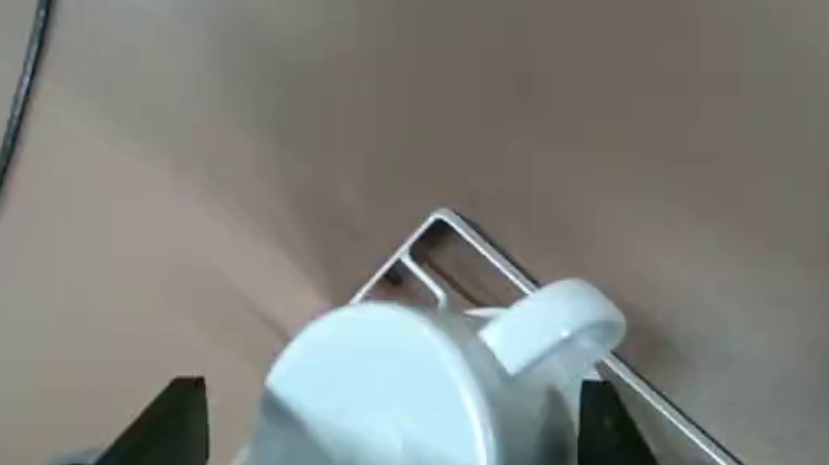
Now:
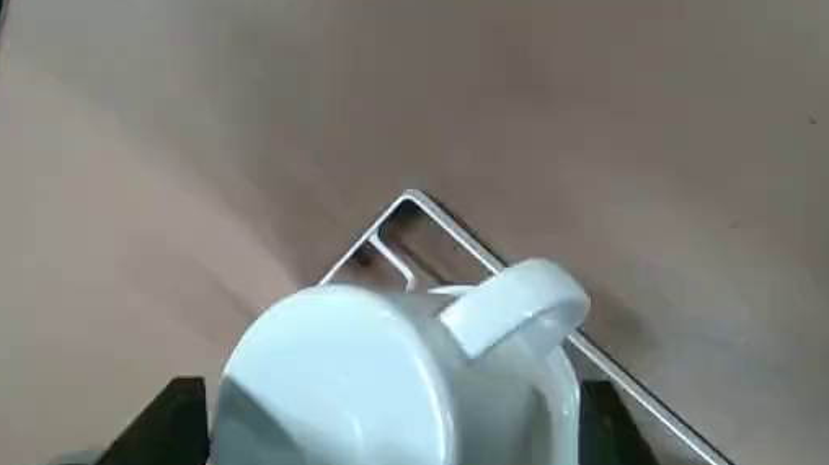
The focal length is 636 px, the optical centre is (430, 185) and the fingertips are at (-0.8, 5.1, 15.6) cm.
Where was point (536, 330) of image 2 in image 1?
[572, 349]
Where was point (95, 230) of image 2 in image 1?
[129, 252]
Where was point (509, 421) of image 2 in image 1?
[548, 437]
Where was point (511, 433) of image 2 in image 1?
[550, 449]
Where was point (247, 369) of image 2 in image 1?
[286, 383]
